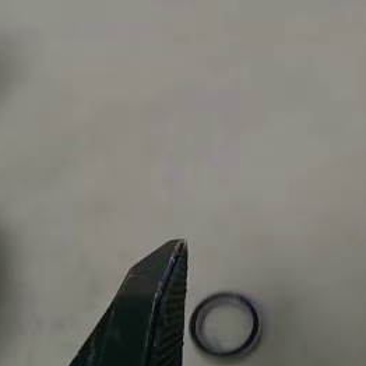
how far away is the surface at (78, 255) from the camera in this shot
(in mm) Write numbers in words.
one hundred fifty-nine millimetres
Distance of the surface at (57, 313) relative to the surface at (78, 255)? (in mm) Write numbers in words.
eighteen millimetres
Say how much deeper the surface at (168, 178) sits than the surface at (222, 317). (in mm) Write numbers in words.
thirty-six millimetres
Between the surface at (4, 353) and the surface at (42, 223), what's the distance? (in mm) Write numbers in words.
thirty-eight millimetres
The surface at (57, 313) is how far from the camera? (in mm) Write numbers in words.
one hundred forty-nine millimetres
